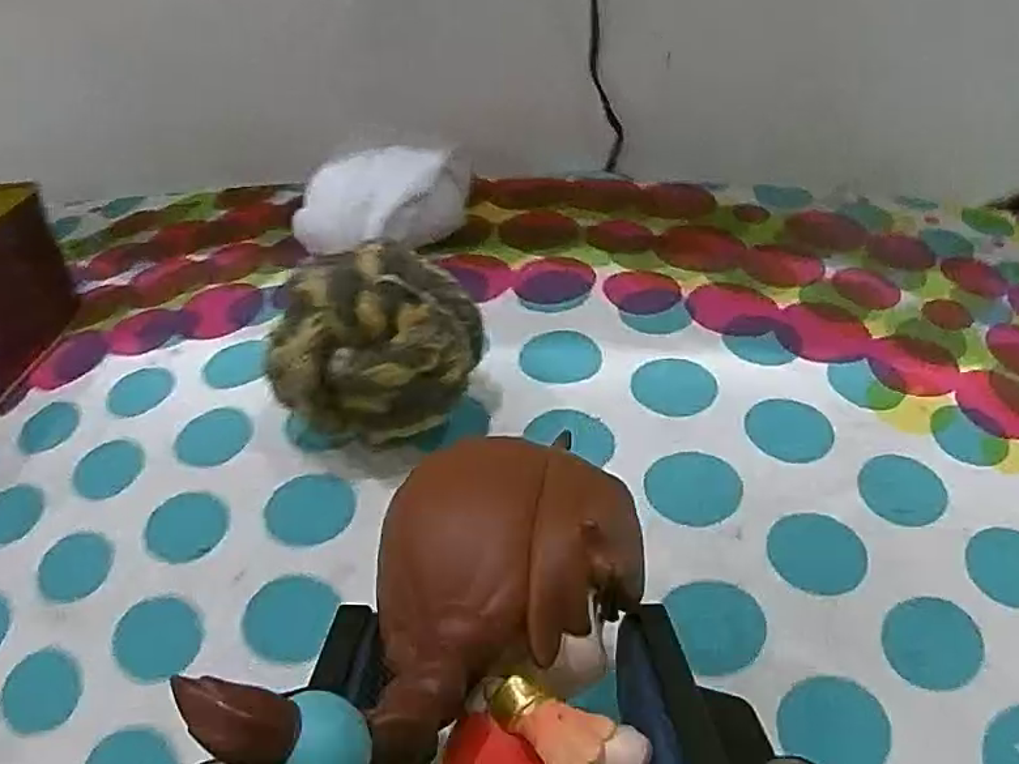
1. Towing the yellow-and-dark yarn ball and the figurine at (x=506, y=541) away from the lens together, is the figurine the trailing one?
yes
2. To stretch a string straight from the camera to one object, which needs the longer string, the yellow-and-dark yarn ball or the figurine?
the yellow-and-dark yarn ball
